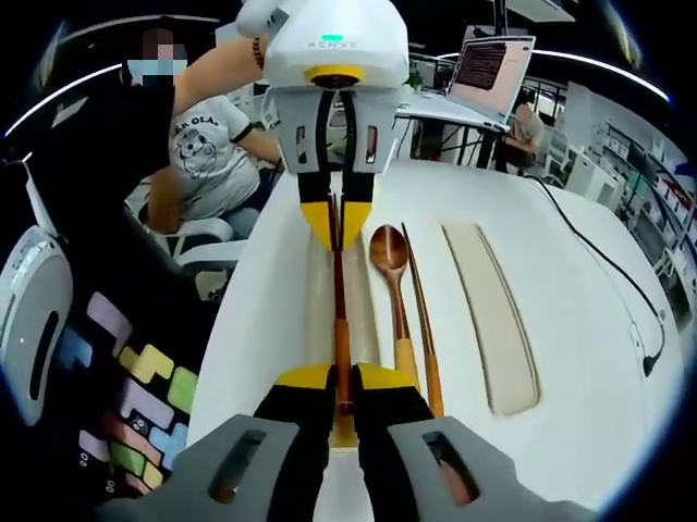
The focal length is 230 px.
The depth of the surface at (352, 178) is 15.9 centimeters.
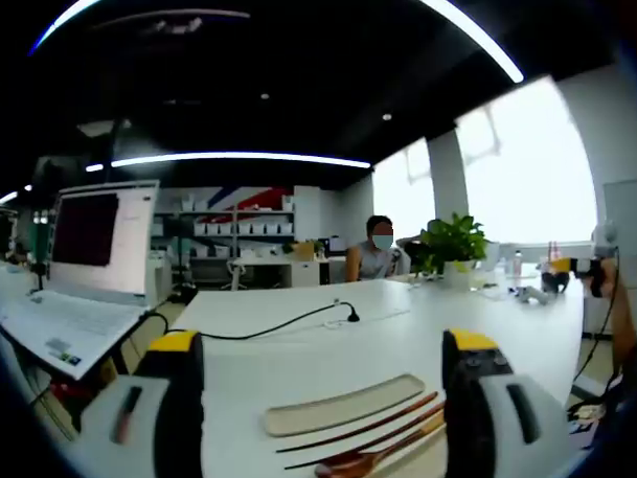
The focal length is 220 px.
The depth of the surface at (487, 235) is 204.4 centimeters.
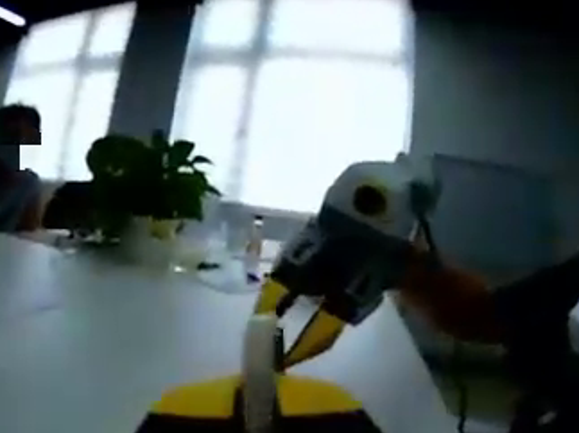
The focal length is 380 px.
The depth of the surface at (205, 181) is 106.8 centimeters.
